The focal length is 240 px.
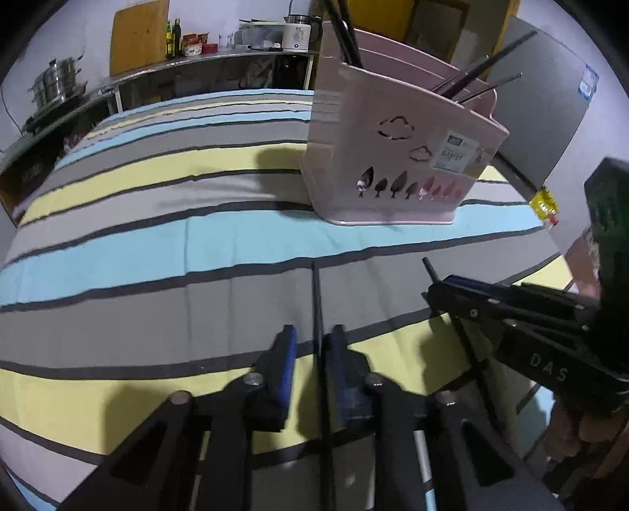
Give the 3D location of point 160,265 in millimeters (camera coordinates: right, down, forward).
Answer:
(-93, -3, 130)

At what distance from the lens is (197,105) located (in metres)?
0.294

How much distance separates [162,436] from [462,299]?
157mm

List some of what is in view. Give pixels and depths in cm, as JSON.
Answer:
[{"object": "black chopstick", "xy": [316, 298], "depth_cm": 13.7}]

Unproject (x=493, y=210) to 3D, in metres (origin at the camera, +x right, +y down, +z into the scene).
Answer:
(0.232, -0.076, 0.237)

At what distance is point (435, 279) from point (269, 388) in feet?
0.459

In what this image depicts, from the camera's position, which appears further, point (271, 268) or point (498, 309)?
point (271, 268)

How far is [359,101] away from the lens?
103 millimetres

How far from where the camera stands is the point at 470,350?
0.134 meters

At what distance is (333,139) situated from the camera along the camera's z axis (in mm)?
135

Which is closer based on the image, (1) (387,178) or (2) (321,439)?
(2) (321,439)

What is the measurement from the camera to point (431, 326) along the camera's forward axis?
0.457 ft

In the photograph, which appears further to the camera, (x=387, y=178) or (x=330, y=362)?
(x=387, y=178)

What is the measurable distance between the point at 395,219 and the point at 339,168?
0.069m

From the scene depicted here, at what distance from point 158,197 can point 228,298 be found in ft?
0.367

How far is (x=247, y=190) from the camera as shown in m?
0.178

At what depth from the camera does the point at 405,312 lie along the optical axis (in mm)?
142

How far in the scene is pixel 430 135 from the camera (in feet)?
0.401
